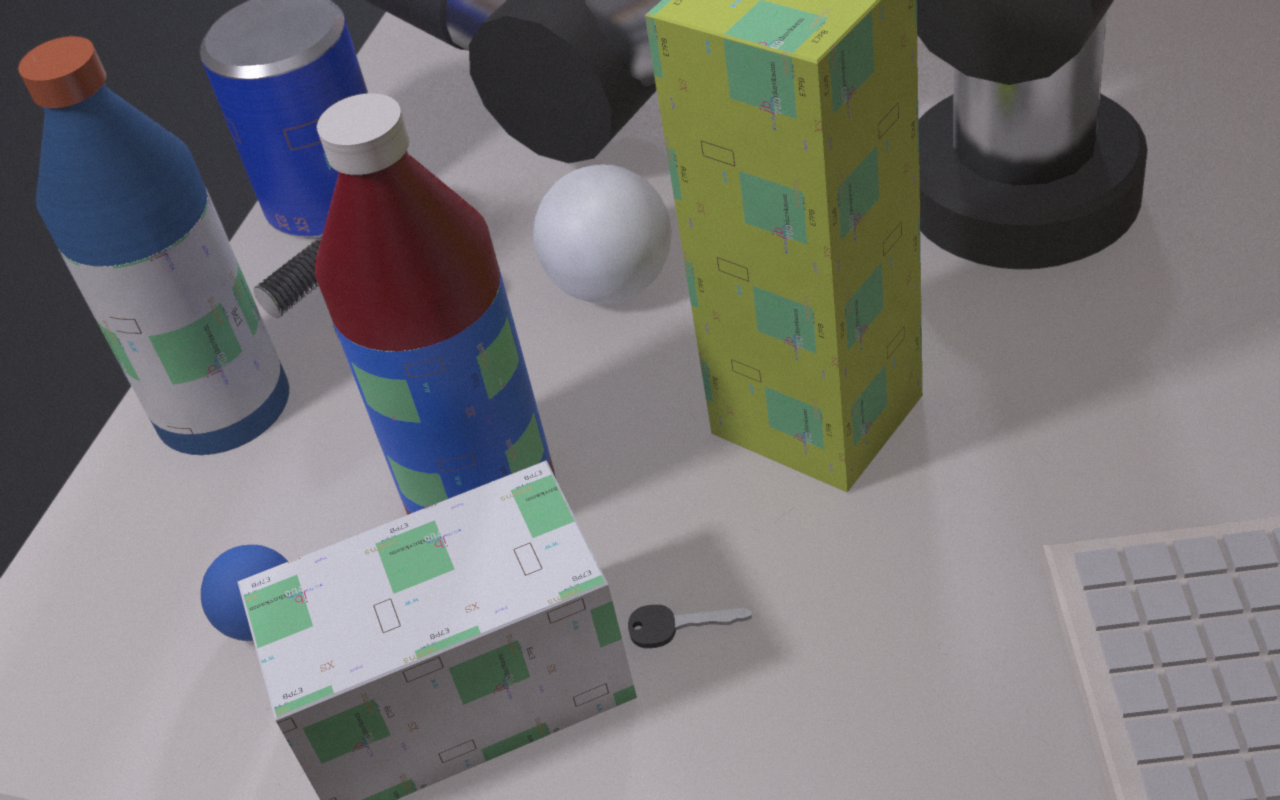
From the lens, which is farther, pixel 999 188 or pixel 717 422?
pixel 999 188

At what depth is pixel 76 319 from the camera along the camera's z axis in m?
1.896

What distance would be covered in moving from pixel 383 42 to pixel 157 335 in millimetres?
348

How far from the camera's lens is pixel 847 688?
0.598 meters

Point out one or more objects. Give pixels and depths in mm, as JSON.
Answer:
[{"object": "box", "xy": [438, 640], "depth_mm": 548}, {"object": "bottle", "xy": [421, 313], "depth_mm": 574}]

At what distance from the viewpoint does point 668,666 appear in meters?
0.617

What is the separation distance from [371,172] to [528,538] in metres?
0.144

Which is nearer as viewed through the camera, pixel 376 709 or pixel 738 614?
pixel 376 709

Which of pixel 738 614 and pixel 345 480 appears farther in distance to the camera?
pixel 345 480

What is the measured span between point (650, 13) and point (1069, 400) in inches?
10.55

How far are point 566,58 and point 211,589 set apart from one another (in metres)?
0.308

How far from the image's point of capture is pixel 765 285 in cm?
60.4

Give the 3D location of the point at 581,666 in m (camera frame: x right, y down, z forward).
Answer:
(-0.022, 0.099, 0.581)

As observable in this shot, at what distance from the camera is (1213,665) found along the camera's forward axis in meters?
0.567

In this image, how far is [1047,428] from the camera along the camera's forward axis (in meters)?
0.674

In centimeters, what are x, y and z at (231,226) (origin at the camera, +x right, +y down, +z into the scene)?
(-51.8, -22.0, 198.1)

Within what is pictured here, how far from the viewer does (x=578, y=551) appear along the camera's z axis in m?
0.567

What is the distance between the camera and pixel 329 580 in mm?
574
